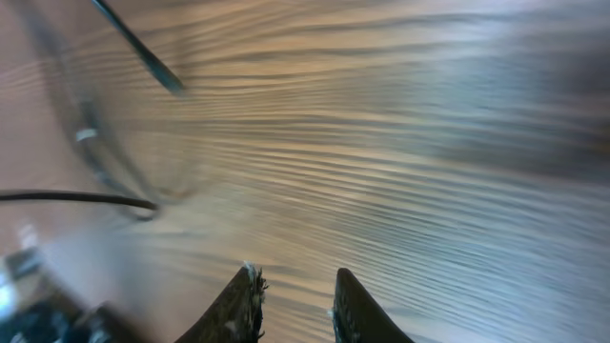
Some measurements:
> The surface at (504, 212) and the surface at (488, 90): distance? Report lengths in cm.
Looks like 4.4 cm.
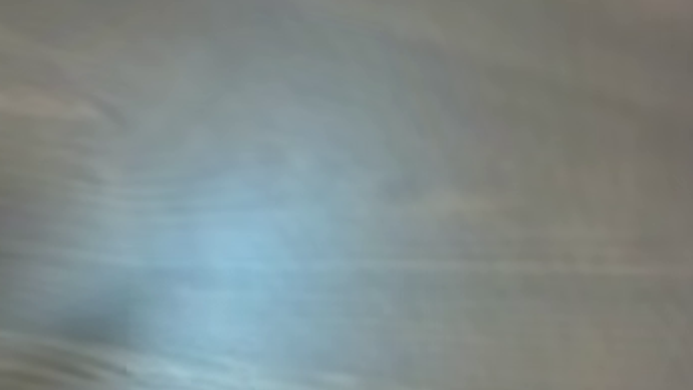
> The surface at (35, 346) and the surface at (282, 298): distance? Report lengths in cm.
Looks like 13.1 cm.
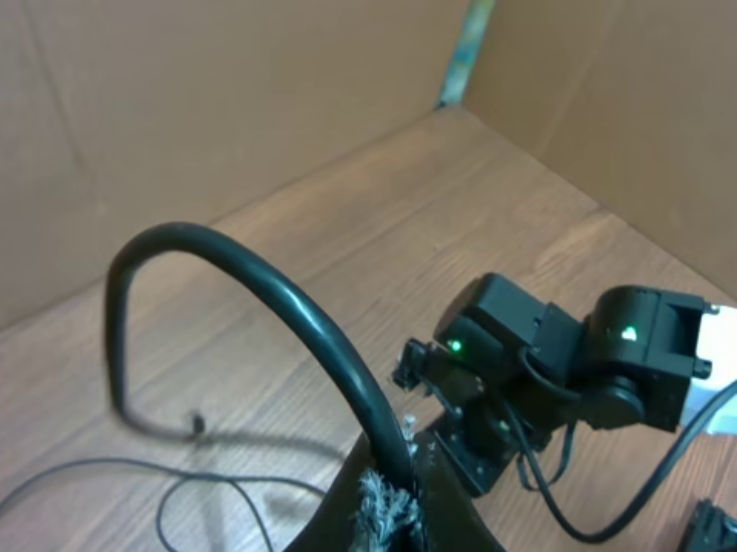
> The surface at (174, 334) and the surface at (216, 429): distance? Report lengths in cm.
Looks like 14.0 cm.
